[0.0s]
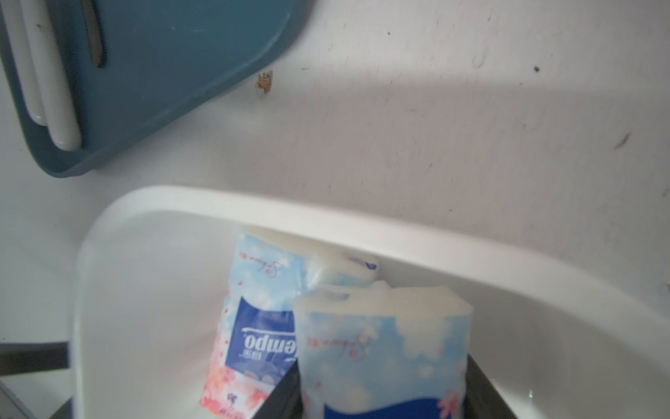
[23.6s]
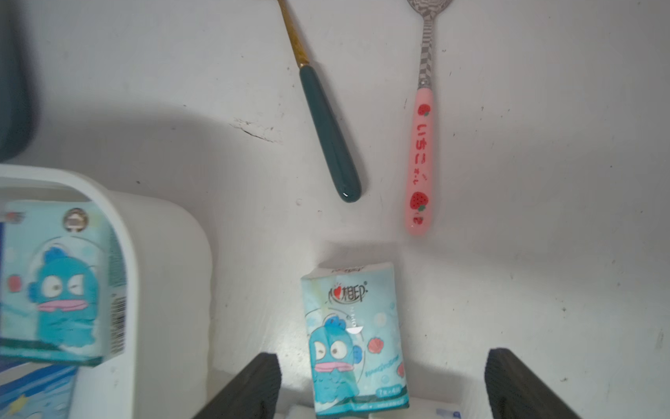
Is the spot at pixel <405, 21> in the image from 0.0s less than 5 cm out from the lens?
no
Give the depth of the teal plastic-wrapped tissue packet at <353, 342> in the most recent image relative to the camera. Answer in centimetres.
14.6 cm
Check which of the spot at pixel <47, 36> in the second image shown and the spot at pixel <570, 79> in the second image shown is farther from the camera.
the spot at pixel <47, 36> in the second image shown
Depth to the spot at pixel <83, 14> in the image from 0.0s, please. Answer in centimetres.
17.0 cm
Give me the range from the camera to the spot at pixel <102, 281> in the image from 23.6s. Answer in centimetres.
13.9 cm
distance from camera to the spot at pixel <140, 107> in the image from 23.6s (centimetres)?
19.7 cm
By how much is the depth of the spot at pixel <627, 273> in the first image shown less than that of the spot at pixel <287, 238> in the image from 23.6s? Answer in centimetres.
10.1 cm
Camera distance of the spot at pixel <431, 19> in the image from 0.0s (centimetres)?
9.4 cm
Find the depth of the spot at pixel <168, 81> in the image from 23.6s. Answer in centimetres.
19.3 cm
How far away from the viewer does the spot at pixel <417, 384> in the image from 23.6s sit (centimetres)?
15.5 cm
